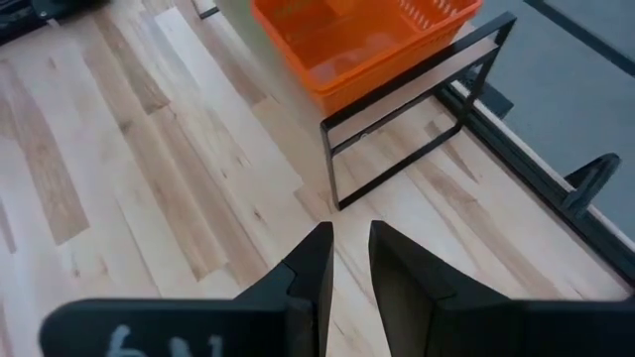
Need depth of the spot at (186, 223) from the camera. Reply in plain English. Answer: Maybe 0.427 m.
From this vantage point, how far off is the point at (349, 238)? Reply in plain English. Answer: Approximately 0.410 m.
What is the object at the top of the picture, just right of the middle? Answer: It is an orange plastic basket or tray.
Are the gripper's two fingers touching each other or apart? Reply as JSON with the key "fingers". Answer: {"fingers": "apart"}
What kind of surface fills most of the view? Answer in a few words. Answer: A light wood-look plank surface
Which is more close to camera, the spot at (359, 116) or the spot at (224, 195)? Reply in plain English. Answer: The nearer one is the spot at (359, 116).
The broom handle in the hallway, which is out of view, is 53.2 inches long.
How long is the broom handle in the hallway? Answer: The broom handle in the hallway is 53.2 inches long.
What's the z-distance of the spot at (459, 278) from the camera? Reply in plain English. Answer: Somewhere near 0.068 m.
